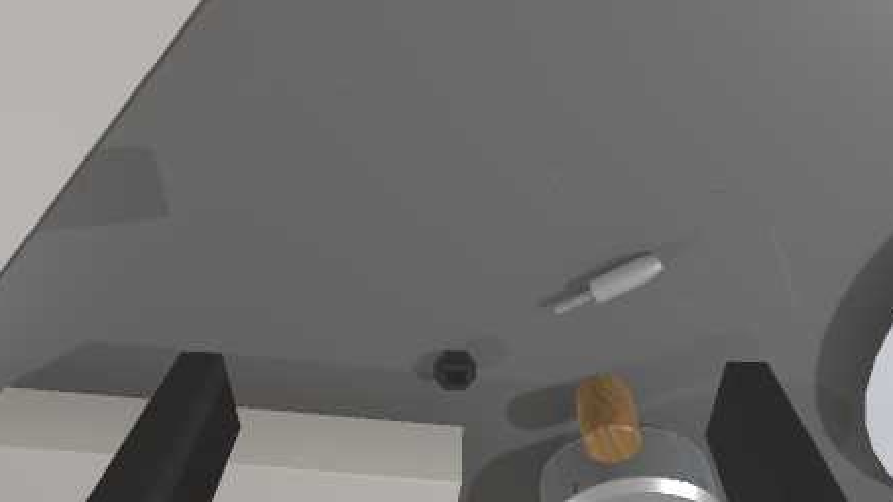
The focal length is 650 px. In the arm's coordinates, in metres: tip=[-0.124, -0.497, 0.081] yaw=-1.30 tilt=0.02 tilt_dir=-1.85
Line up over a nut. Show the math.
Nut: pixel (450, 364)
Spot straight below the gripper: (473, 133)
Offset right in the picture ≈ -0.009 m
Offset up in the picture ≈ -0.106 m
Picture right, in the arm's axes = (cos(yaw), sin(yaw)) = (cos(-1.30), sin(-1.30)) = (0.267, -0.964)
Picture up, in the arm's axes = (-sin(yaw), cos(yaw)) = (0.964, 0.267)
Move = offset right * picture right + offset up * picture up = -0.009 * (0.267, -0.964) + (-0.106) * (0.964, 0.267) = (-0.105, -0.020) m
Goal = tip + move = (-0.124, -0.497) + (-0.105, -0.020) = (-0.229, -0.517) m
Distance to move = sqrt((-0.105)^2 + (-0.020)^2) = 0.107 m
Lined up before moving (within 0.02 m)? 0.107 >= 0.02, so no
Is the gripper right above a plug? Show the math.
Plug: pixel (615, 281)
Spot straight below the gripper: (473, 133)
Offset right in the picture ≈ 0.056 m
Offset up in the picture ≈ -0.059 m
Picture right, in the arm's axes = (cos(yaw), sin(yaw)) = (cos(-1.30), sin(-1.30)) = (0.267, -0.964)
Picture up, in the arm's axes = (-sin(yaw), cos(yaw)) = (0.964, 0.267)
Move = offset right * picture right + offset up * picture up = 0.056 * (0.267, -0.964) + (-0.059) * (0.964, 0.267) = (-0.042, -0.070) m
Goal = tip + move = (-0.124, -0.497) + (-0.042, -0.070) = (-0.166, -0.567) m
Distance to move = sqrt((-0.042)^2 + (-0.070)^2) = 0.082 m
Lined up (within 0.02 m)? 0.082 >= 0.02, so no
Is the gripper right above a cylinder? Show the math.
Cylinder: pixel (607, 419)
Spot straight below the gripper: (473, 133)
Offset right in the picture ≈ 0.057 m
Offset up in the picture ≈ -0.121 m
Picture right, in the arm's axes = (cos(yaw), sin(yaw)) = (cos(-1.30), sin(-1.30)) = (0.267, -0.964)
Picture up, in the arm's axes = (-sin(yaw), cos(yaw)) = (0.964, 0.267)
Move = offset right * picture right + offset up * picture up = 0.057 * (0.267, -0.964) + (-0.121) * (0.964, 0.267) = (-0.101, -0.087) m
Goal = tip + move = (-0.124, -0.497) + (-0.101, -0.087) = (-0.225, -0.584) m
Distance to move = sqrt((-0.101)^2 + (-0.087)^2) = 0.133 m
Lined up (within 0.02 m)? 0.133 >= 0.02, so no
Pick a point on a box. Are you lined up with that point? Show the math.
Box: pixel (267, 496)
Spot straight below the gripper: (473, 133)
Offset right in the picture ≈ -0.090 m
Offset up in the picture ≈ -0.165 m
Picture right, in the arm's axes = (cos(yaw), sin(yaw)) = (cos(-1.30), sin(-1.30)) = (0.267, -0.964)
Picture up, in the arm's axes = (-sin(yaw), cos(yaw)) = (0.964, 0.267)
Move = offset right * picture right + offset up * picture up = -0.090 * (0.267, -0.964) + (-0.165) * (0.964, 0.267) = (-0.183, 0.043) m
Goal = tip + move = (-0.124, -0.497) + (-0.183, 0.043) = (-0.307, -0.454) m
Distance to move = sqrt((-0.183)^2 + 0.043^2) = 0.188 m
Lined up (within 0.02 m)? 0.188 >= 0.02, so no
